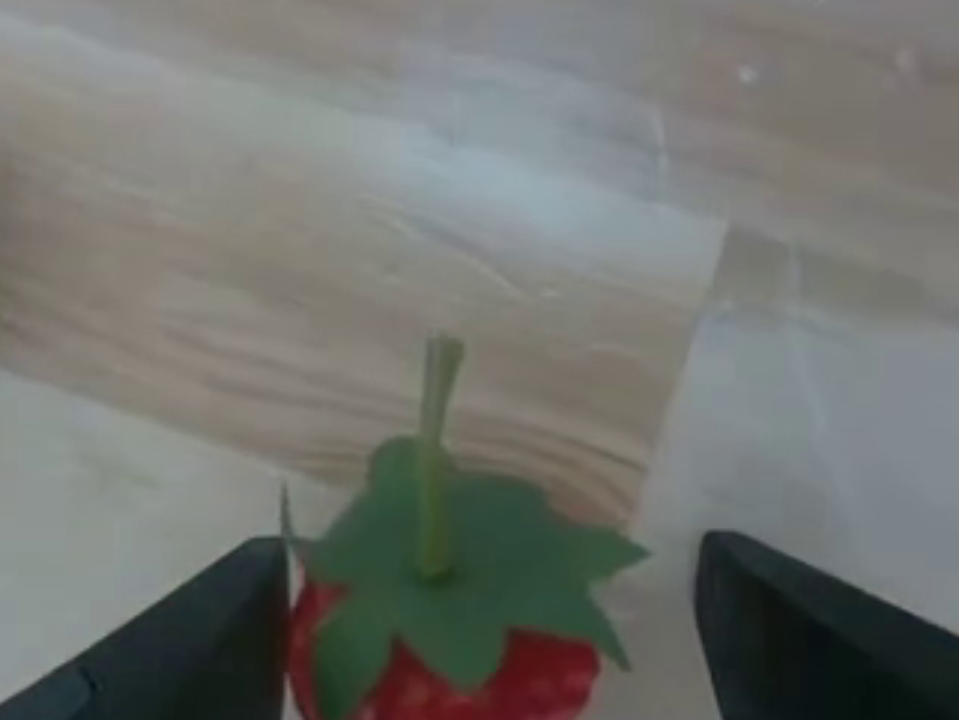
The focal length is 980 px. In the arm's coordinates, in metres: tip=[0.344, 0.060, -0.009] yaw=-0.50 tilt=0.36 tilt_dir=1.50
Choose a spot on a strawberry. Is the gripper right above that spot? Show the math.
Strawberry: at (440, 652)
Going straight down, the gripper lands at: (499, 568)
Gap right in the picture ≈ -0.005 m
Gap up in the picture ≈ -0.006 m
Picture right, in the arm's axes = (cos(yaw), sin(yaw)) = (cos(-0.50), sin(-0.50)) = (0.878, -0.479)
Picture up, in the arm's axes = (-sin(yaw), cos(yaw)) = (0.479, 0.878)
Move = gap right × picture right + gap up × picture up = -0.005 × (0.878, -0.479) + (-0.006) × (0.479, 0.878) = (-0.007, -0.003) m
New position = tip + move = (0.344, 0.060) + (-0.007, -0.003) = (0.337, 0.057) m
Distance to move = √((-0.007)² + (-0.003)²) = 0.008 m
Lined up (within 0.02 m)? 0.008 < 0.02, so yes
